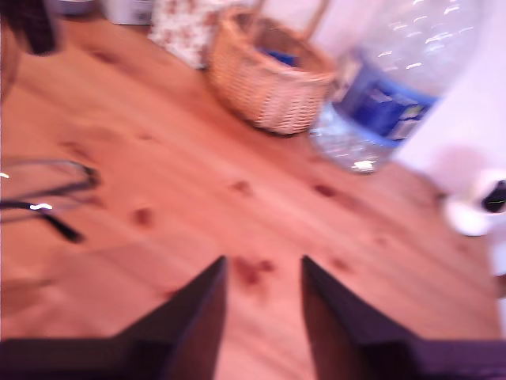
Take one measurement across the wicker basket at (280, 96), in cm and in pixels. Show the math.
True size ≈ 21.5 cm
Opposite edges: (209, 68), (333, 66)
Size in the image = √((333 − 209)² + (68 − 66)²) = 124 px
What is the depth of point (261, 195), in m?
0.51
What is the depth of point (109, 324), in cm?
31.9
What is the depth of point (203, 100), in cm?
61.6
